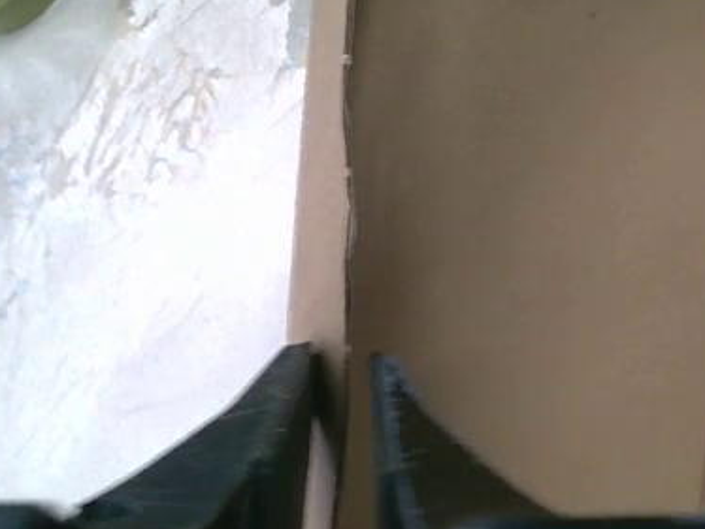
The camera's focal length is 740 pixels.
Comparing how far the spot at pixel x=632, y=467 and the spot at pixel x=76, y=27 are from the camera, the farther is the spot at pixel x=76, y=27.
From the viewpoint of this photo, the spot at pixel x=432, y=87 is 0.174 metres away.
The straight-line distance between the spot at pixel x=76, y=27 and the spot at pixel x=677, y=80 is 0.237 metres.
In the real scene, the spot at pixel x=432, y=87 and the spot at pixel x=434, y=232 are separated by 0.035 metres, point to point.
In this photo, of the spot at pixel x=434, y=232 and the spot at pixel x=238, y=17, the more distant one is the spot at pixel x=238, y=17.
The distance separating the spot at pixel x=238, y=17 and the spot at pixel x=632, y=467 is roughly 0.202 metres.
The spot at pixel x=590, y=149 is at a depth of 0.185 metres.
